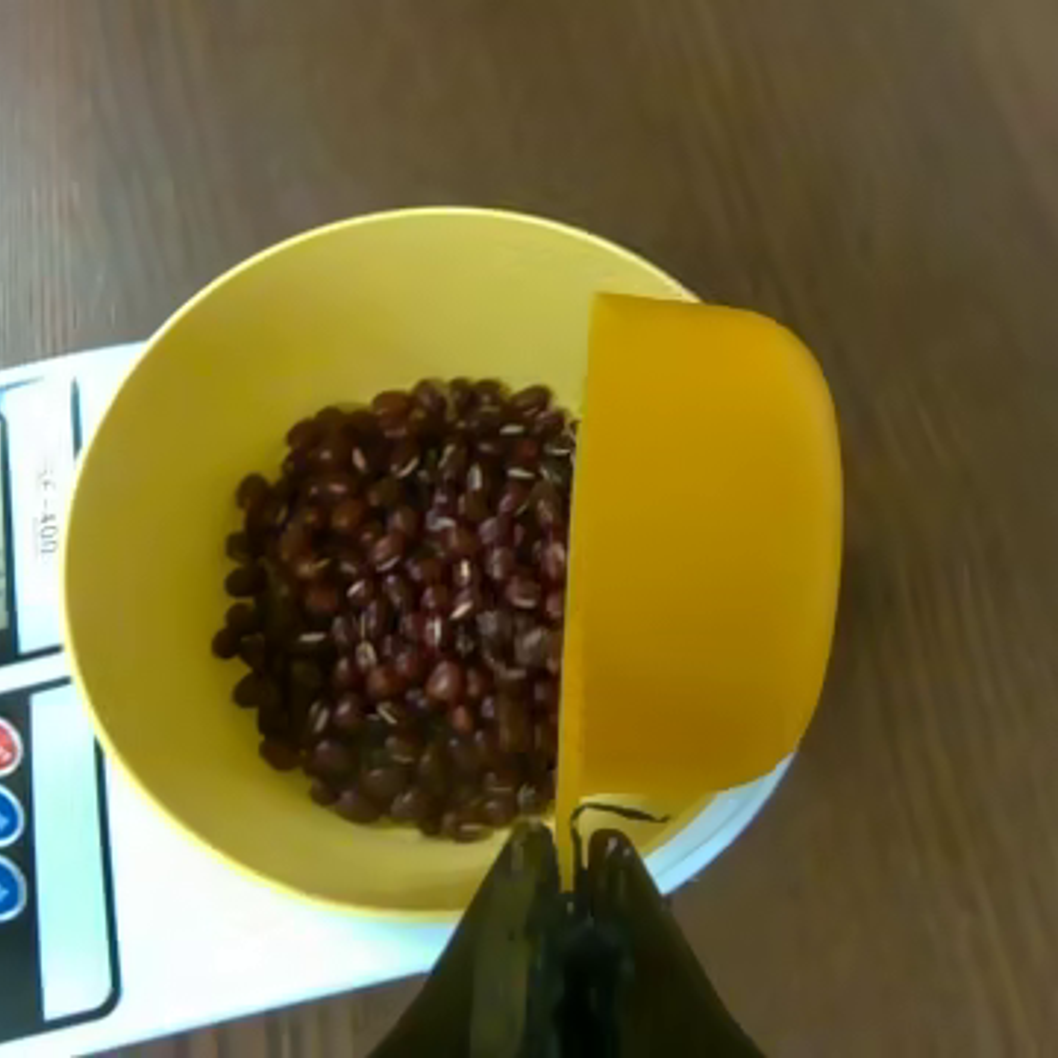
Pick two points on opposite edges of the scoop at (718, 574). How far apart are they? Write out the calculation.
Real size ≈ 3.1 cm
Edge pixels: (573, 564), (840, 584)
Size in the image = √((840 − 573)² + (584 − 564)²) = 268 px
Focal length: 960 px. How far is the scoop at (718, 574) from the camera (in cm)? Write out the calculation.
Distance from the camera = focal length × real size / size in the image = 960 × 3.1 / 268 = 11.1 cm
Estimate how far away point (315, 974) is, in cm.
18.6
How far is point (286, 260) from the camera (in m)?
0.17
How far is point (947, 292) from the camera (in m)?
0.28
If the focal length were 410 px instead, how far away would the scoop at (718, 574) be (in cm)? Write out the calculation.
Distance from the camera = focal length × real size / size in the image = 410 × 3.1 / 268 = 4.7 cm
